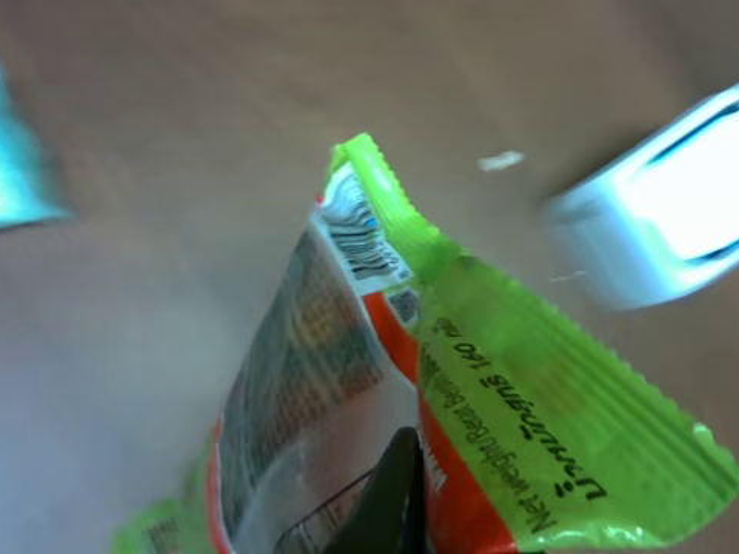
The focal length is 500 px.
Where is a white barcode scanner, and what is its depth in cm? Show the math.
Pixel: (719, 183)
Edge pixels: (654, 134), (738, 263)
Span in the image = √((738 − 654)² + (263 − 134)²) = 154 px
Actual span ≈ 9.5 cm
Distance from the camera = focal length × actual span / span in the image = 500 × 9.5 / 154 = 30.8 cm
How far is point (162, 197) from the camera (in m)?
0.26
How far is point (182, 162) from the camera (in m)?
0.27
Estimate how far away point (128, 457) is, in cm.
24.7
